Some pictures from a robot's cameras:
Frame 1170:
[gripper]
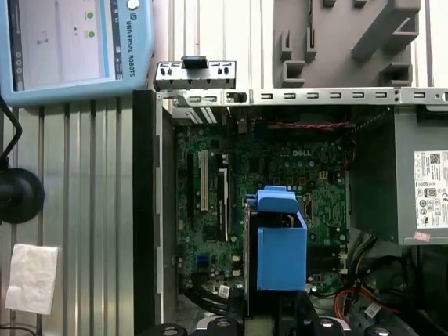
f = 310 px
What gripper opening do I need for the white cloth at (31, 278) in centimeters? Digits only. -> 6.5
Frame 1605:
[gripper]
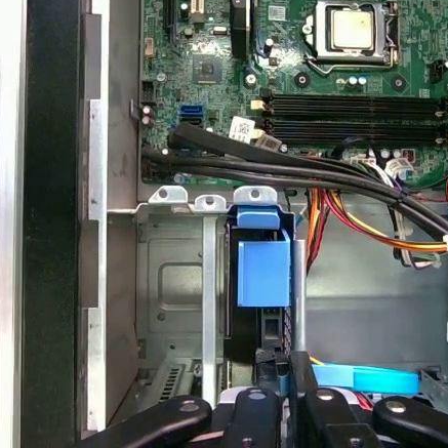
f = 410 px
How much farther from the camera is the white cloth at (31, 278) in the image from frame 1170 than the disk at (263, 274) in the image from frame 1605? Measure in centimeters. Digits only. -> 29.5
